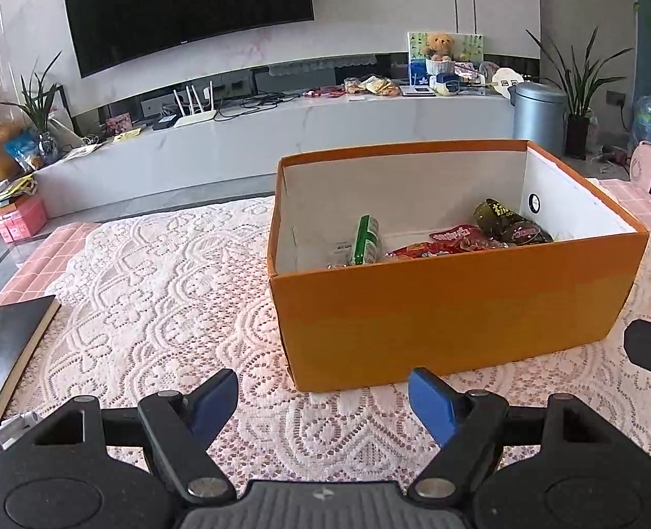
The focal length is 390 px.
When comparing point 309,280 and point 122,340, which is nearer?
point 309,280

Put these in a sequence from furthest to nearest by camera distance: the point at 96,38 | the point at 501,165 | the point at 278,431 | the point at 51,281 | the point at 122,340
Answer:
the point at 96,38 > the point at 51,281 > the point at 501,165 > the point at 122,340 > the point at 278,431

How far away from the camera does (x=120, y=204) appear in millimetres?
1735

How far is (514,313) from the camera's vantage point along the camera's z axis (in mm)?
253

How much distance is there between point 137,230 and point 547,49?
7.008ft

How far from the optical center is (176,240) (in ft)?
1.69

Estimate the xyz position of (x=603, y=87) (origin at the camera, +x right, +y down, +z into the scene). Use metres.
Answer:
(1.665, -1.093, 1.692)

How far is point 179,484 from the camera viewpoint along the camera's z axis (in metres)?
0.06

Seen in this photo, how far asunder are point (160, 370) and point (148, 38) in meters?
1.76

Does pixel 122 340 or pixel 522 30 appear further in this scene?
pixel 522 30

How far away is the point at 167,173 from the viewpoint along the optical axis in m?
1.70

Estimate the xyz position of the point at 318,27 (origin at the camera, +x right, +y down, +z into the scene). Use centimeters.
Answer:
(-3.2, -112.0, 157.1)

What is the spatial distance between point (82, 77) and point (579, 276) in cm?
214.4

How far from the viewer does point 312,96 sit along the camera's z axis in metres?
1.72

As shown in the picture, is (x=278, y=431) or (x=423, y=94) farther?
(x=423, y=94)

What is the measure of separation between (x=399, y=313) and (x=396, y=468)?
10.5 cm

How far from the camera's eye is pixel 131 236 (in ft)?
1.78

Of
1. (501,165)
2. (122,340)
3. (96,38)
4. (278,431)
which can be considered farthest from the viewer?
(96,38)

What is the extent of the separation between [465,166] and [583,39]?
2.08 m

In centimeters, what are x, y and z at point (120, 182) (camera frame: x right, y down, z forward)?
(-101.3, -41.9, 169.8)

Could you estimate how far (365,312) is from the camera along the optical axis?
242 mm

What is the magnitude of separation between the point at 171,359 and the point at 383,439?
20.7 cm

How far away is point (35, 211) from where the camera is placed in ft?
5.38
